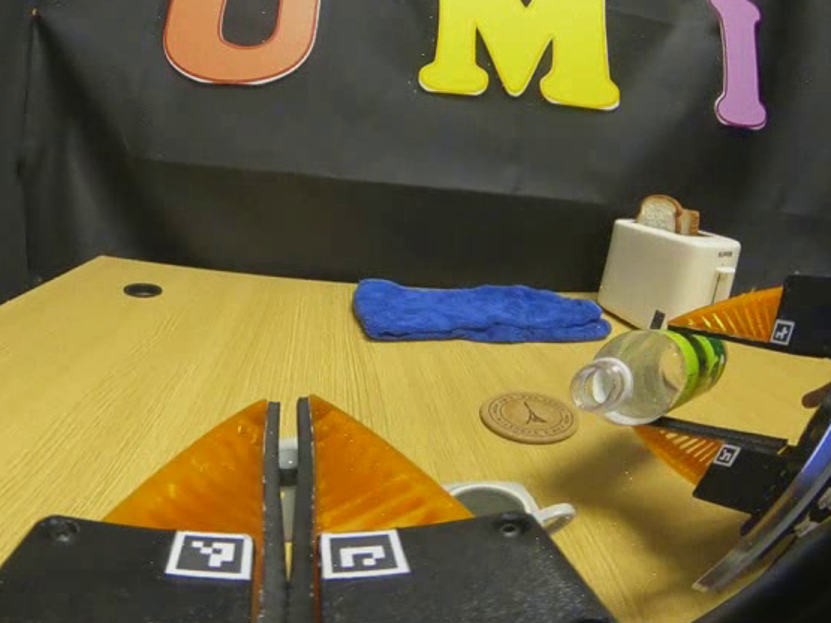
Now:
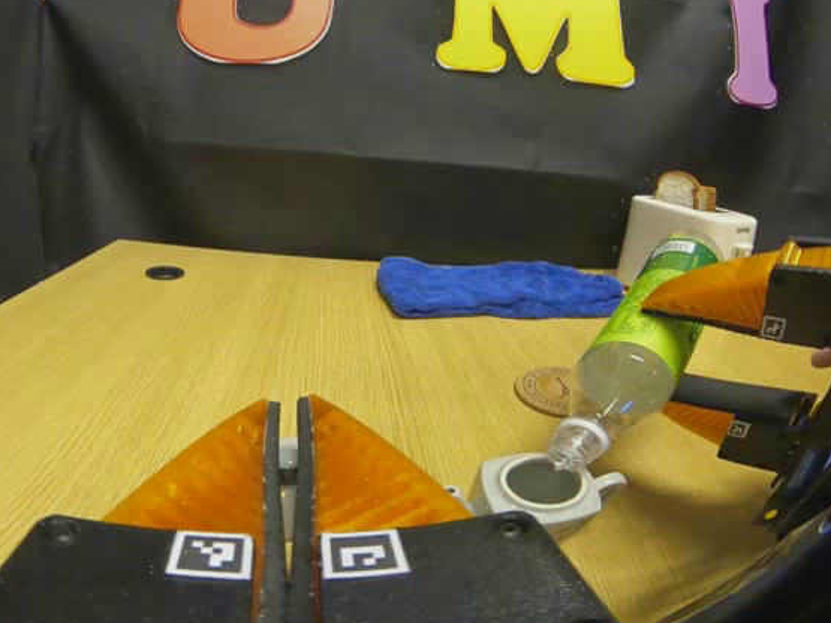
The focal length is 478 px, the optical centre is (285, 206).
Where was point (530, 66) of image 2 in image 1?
[513, 89]
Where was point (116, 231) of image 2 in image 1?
[97, 247]
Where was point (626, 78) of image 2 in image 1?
[610, 100]
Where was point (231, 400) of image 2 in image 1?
[200, 415]
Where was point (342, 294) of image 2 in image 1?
[316, 315]
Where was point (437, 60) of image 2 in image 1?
[420, 82]
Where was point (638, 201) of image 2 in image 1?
[620, 225]
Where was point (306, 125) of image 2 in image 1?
[287, 145]
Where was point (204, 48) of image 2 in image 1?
[189, 68]
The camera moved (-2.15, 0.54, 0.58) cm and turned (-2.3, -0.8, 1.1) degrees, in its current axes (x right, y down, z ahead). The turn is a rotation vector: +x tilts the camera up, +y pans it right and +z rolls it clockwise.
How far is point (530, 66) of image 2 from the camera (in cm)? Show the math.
Same point in image 1: (513, 89)
Lens distortion: too large to triangulate
Estimated depth ≈ 65.7 cm
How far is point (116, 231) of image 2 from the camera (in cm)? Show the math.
Same point in image 1: (97, 247)
Lens distortion: too large to triangulate
Estimated depth ≈ 85.3 cm
